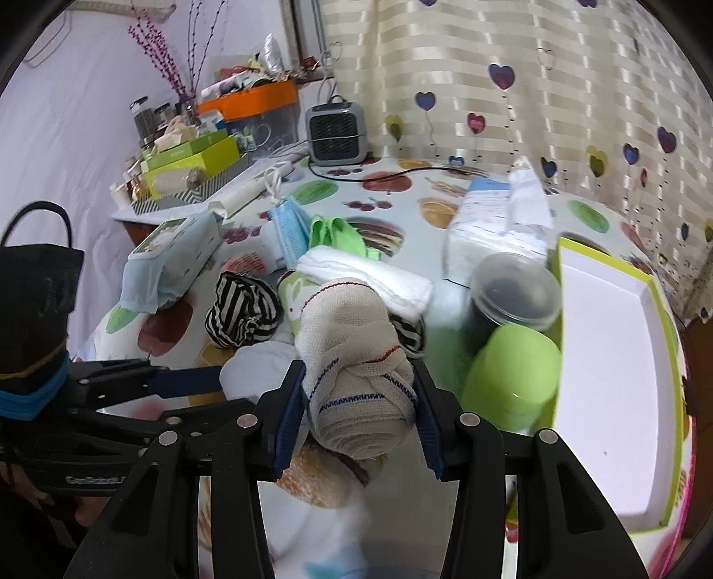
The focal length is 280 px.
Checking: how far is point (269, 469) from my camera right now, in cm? The depth is 6.3 cm.
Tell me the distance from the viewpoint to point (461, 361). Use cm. The camera is 19.5 cm from point (461, 361).
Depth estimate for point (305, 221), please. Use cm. About 23.9 cm.
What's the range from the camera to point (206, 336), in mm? Roughly 241 mm from the viewpoint.
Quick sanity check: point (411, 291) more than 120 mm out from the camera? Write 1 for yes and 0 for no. 1
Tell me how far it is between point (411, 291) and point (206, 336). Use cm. Close to 19.8 cm.
